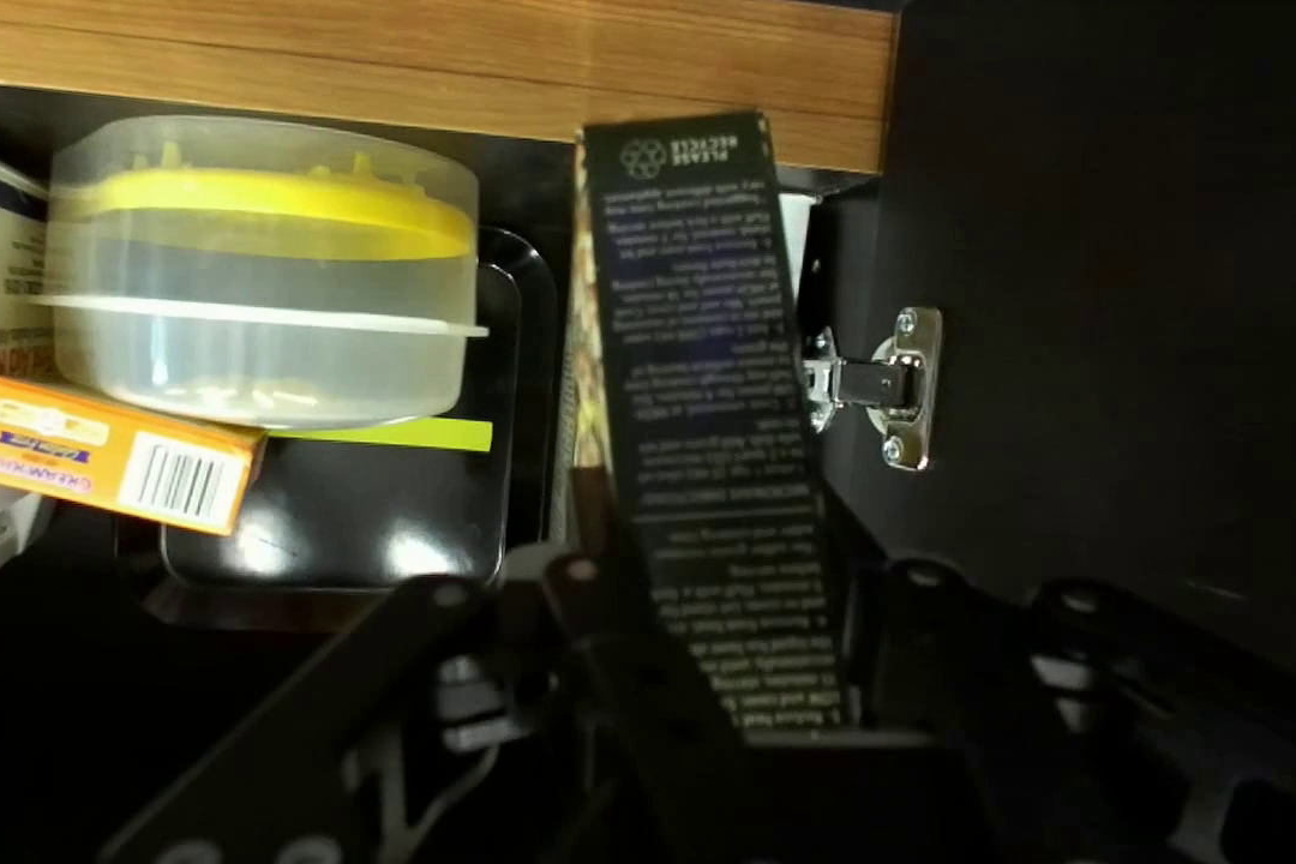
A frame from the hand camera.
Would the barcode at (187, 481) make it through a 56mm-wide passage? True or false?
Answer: true
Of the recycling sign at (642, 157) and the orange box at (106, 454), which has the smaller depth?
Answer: the recycling sign
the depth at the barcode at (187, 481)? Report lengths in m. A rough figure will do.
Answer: 0.35m
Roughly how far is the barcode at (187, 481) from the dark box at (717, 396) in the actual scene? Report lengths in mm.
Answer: 268mm
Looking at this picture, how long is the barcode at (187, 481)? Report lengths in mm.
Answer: 42mm
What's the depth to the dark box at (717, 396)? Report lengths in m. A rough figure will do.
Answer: 0.14m
